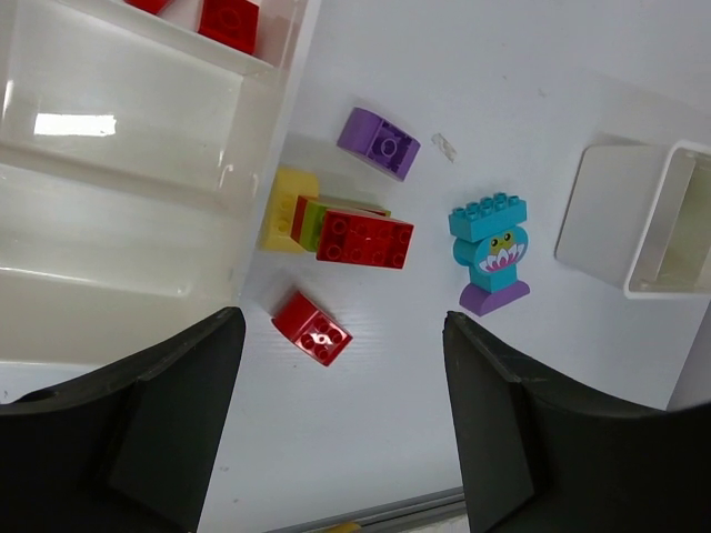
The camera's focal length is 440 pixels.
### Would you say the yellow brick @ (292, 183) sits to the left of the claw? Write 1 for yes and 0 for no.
1

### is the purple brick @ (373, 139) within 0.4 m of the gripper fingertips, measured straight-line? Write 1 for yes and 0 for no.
1

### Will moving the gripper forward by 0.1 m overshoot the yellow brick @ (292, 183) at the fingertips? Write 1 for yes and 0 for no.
0

